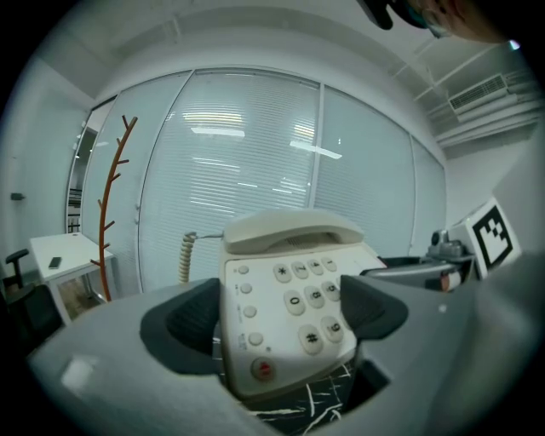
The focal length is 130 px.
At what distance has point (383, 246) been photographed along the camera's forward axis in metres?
0.848

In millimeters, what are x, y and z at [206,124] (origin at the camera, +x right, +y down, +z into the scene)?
(-450, -606, 677)

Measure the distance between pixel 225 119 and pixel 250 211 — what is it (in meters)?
0.636

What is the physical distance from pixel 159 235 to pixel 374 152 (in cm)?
166.3

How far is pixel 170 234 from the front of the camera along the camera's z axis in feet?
2.201

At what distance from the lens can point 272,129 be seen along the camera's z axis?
0.729 meters

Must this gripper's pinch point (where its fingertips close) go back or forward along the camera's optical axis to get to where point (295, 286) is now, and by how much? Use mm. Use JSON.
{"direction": "back", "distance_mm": 22}

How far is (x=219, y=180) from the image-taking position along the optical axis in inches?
27.71

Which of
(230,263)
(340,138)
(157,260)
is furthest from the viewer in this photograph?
(340,138)

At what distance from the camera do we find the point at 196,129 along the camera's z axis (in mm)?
670

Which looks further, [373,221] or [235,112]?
[373,221]

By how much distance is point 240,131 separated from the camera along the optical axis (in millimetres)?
707

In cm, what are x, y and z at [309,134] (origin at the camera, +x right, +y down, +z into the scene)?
(22.9, -54.6, 75.4)

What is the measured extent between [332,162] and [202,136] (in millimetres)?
865

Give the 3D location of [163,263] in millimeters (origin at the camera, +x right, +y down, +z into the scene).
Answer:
(-733, 309, 665)

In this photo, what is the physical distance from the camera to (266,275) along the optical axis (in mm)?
94

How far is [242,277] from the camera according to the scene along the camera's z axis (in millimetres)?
90

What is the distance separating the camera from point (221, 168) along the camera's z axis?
0.703 metres

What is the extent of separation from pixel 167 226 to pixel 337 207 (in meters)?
1.098

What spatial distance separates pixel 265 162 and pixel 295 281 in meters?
0.747

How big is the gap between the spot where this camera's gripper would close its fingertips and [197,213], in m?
0.752

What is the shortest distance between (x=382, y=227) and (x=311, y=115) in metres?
1.004

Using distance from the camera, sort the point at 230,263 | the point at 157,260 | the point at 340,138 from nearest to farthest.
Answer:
the point at 230,263 → the point at 157,260 → the point at 340,138

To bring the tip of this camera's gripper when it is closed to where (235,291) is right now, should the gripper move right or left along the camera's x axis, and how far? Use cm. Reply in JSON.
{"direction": "left", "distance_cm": 3.5}

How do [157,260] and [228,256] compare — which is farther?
[157,260]

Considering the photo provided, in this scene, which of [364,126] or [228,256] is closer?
[228,256]

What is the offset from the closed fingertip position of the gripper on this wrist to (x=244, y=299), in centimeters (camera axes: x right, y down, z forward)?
(-2.8, 0.2, -3.4)
